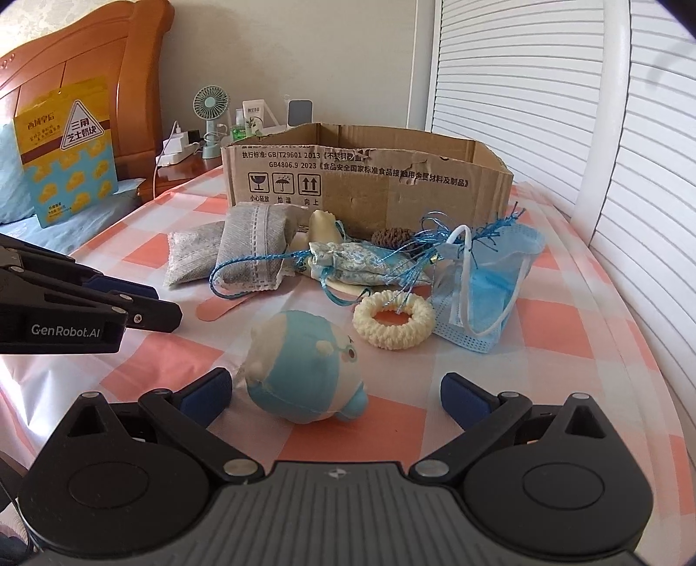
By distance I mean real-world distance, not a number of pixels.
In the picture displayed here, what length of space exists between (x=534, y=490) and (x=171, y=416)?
8.5 centimetres

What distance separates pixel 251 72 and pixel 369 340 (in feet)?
3.36

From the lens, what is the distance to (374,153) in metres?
0.23

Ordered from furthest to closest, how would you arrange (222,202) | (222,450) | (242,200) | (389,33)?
(389,33) → (222,202) → (242,200) → (222,450)

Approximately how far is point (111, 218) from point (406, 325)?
2.240 ft

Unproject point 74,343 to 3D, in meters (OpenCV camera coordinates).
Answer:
(-0.098, 0.017, 0.090)

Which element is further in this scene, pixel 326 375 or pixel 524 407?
pixel 326 375

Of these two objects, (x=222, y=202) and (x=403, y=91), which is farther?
(x=403, y=91)

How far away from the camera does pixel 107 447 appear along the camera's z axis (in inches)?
2.04

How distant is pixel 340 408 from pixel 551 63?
0.64 meters

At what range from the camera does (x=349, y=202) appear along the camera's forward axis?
263 millimetres

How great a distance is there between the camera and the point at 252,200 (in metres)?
0.28

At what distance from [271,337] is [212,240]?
16.3 centimetres

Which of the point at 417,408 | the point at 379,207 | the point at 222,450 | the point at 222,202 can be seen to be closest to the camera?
the point at 222,450

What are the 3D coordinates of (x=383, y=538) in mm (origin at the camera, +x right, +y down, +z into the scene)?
(7, 37, 39)

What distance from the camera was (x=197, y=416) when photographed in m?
0.10

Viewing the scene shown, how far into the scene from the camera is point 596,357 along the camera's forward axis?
16.3 centimetres

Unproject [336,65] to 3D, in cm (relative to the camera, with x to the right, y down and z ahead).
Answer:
(-0.9, -74.1, 85.0)

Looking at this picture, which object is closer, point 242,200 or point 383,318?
point 383,318

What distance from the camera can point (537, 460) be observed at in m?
0.05

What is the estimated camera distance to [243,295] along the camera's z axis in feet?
0.69

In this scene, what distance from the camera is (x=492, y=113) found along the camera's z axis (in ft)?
1.97

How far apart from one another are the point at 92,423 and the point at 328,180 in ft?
0.78
